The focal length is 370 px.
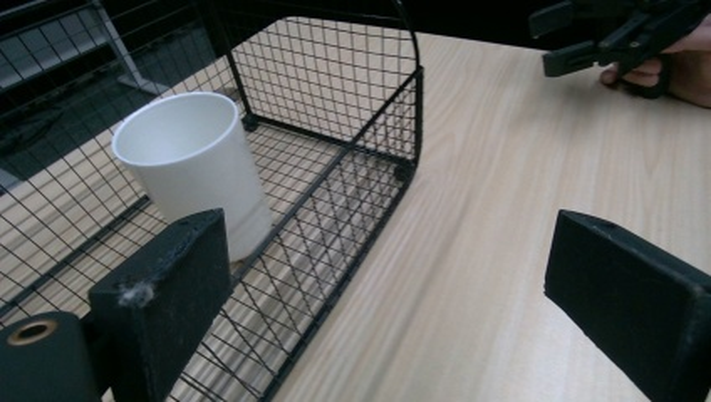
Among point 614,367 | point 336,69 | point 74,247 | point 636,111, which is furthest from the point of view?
point 336,69

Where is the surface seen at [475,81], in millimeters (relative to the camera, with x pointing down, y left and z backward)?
(-143, -142, -430)

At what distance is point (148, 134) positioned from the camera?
232 millimetres

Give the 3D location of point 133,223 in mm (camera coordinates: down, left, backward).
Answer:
(19, 193, -314)

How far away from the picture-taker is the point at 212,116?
0.804ft

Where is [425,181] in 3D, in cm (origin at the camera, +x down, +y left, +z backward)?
(-1.7, -6.1, -32.2)

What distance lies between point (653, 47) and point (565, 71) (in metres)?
0.07

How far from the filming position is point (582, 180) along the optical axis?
308mm

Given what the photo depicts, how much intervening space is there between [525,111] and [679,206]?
0.522 feet

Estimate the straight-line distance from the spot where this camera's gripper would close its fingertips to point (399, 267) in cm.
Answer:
15.8

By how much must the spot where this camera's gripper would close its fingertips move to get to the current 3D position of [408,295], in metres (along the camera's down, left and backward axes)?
(0.057, -0.026, -0.135)

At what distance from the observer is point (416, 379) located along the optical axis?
21.1cm

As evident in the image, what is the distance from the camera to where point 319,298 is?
24.6 cm

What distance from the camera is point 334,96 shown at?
17.02 inches

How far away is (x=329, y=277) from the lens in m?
0.26

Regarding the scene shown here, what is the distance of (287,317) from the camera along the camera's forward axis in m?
0.24

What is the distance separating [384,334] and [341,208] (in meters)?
0.11

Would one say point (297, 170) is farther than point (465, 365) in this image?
Yes

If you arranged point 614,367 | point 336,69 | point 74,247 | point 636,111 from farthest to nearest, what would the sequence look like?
point 336,69 → point 636,111 → point 74,247 → point 614,367

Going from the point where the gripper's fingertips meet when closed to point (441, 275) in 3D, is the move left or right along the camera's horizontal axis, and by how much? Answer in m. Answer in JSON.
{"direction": "right", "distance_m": 0.051}

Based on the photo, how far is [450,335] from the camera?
227 millimetres

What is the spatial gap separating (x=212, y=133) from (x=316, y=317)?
0.14 m

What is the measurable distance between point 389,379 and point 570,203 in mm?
202

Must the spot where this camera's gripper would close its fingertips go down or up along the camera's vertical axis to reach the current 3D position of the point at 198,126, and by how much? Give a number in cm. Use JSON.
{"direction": "up", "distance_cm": 5.9}

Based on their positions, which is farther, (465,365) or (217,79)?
(217,79)

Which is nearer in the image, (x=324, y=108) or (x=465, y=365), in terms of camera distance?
(x=465, y=365)

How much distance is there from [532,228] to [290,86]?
325 mm
